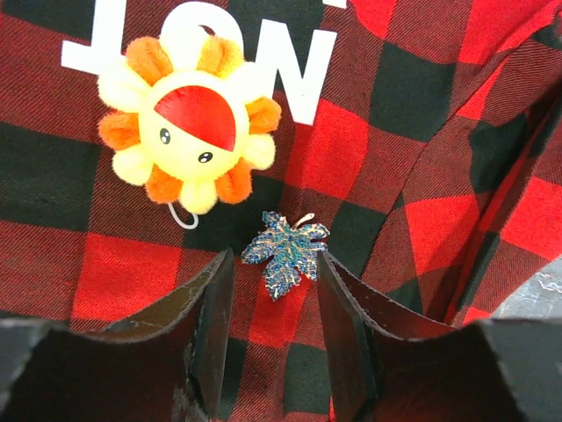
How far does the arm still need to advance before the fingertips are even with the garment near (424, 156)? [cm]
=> approximately 4.5 cm
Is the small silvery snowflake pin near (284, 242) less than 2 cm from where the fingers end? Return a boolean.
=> true
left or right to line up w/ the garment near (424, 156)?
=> right
